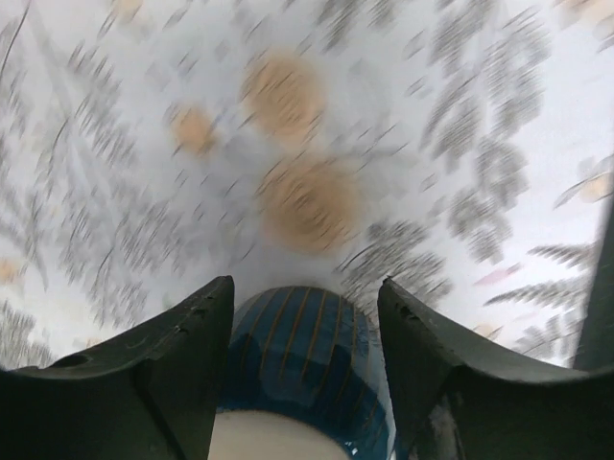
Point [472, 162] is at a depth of one hundred forty-six millimetres.
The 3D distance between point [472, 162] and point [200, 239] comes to one hundred fourteen millimetres.
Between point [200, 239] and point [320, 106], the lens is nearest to point [320, 106].
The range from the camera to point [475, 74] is one hundred thirty-five millimetres.
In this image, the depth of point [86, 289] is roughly two hundred three millimetres.
